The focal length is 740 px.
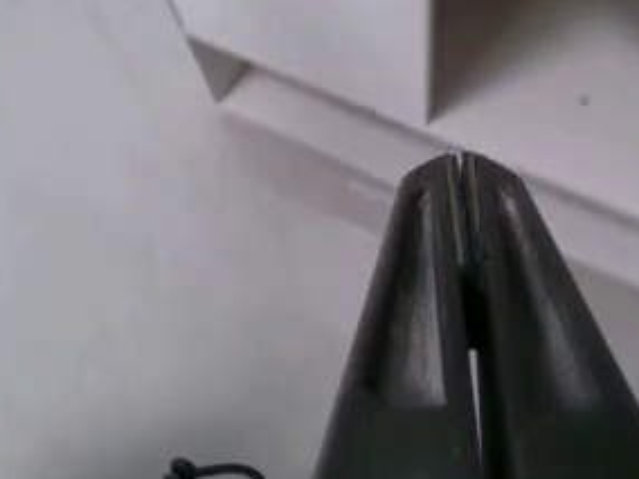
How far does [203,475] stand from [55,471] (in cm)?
16.4

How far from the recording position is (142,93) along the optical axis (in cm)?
99.2

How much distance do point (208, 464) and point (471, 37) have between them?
535mm

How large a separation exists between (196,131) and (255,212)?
0.141 meters

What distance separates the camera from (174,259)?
891 mm

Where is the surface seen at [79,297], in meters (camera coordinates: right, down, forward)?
(-0.276, 0.067, 0.894)

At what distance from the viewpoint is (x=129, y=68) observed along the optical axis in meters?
1.011

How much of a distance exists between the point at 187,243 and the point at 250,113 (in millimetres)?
177

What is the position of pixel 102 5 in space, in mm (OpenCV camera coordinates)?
(-302, -331, 1062)

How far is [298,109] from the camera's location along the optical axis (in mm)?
902

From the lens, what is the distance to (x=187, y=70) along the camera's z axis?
3.244ft

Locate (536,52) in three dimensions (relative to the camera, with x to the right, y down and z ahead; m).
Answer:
(0.228, -0.197, 0.745)

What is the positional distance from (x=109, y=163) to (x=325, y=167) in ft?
0.913

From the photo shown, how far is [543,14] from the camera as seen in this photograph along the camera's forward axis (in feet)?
2.501

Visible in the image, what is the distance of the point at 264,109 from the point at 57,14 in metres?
0.374

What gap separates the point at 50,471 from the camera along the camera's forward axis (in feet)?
2.705

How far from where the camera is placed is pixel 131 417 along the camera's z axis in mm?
830

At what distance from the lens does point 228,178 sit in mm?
917
